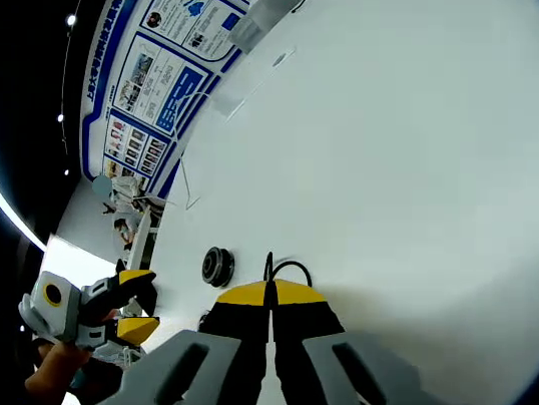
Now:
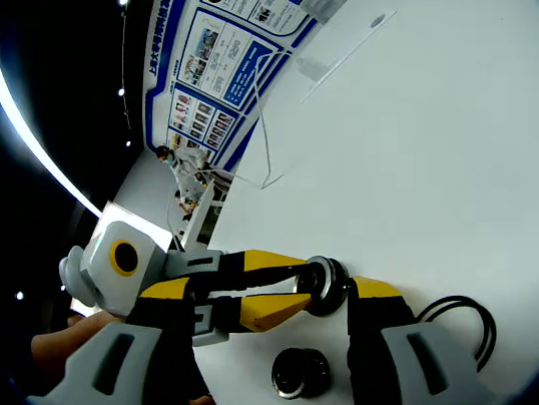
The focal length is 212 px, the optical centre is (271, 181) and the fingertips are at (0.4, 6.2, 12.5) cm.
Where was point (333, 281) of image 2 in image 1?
[219, 264]
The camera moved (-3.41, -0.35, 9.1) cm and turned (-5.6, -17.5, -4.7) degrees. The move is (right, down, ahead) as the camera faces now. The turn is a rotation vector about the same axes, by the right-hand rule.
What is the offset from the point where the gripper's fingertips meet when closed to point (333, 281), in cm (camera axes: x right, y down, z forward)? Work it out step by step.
Match in image 1: (219, 264)
Lens distortion: too large to triangulate
Estimated depth ≈ 12.1 cm
Right of the camera ≈ 3.9 cm
Down from the camera ≈ 6.4 cm
Offset = (right, down, depth) - fingertips = (3.9, 6.4, 12.1) - (0.4, 6.2, 12.5) = (3.5, 0.2, -0.4) cm
If I closed now, would that point be between the fingertips? maybe
